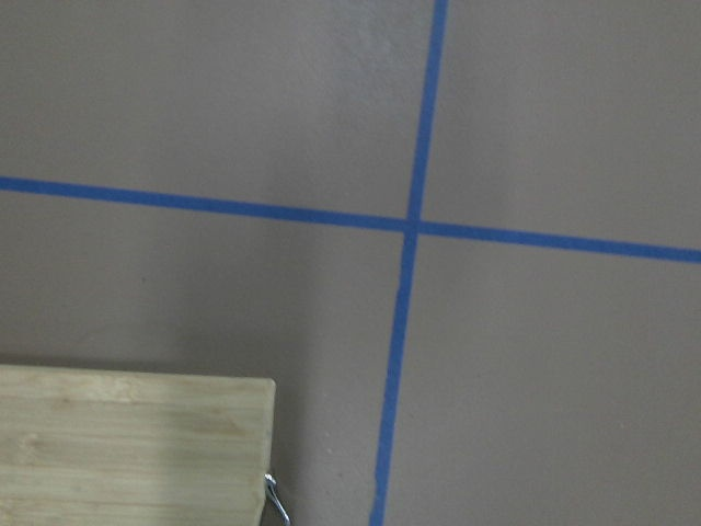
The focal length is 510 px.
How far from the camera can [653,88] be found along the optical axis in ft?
1.249

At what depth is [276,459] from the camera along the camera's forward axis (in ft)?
1.189

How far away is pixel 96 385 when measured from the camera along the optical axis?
346 millimetres

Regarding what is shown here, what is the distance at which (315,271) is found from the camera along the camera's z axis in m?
0.371

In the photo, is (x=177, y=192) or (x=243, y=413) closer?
(x=243, y=413)

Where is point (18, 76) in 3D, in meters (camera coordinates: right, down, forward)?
(-0.249, -0.139, 0.376)

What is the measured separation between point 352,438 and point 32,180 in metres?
0.302

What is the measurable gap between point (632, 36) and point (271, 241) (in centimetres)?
31.5

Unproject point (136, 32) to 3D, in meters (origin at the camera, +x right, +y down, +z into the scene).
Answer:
(-0.161, -0.172, 0.379)

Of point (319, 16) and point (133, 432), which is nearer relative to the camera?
point (133, 432)

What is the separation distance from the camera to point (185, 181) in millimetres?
373

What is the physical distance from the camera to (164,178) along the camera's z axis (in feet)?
1.224

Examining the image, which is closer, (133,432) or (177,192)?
(133,432)

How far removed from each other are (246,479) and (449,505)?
0.145 meters

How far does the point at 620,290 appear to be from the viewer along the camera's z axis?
372 millimetres

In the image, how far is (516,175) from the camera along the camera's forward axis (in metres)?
0.376

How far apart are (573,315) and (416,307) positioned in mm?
115

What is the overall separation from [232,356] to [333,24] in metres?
0.259

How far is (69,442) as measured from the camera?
1.129 ft

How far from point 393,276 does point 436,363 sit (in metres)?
0.070

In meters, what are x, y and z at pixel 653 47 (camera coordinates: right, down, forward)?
(0.230, -0.163, 0.383)
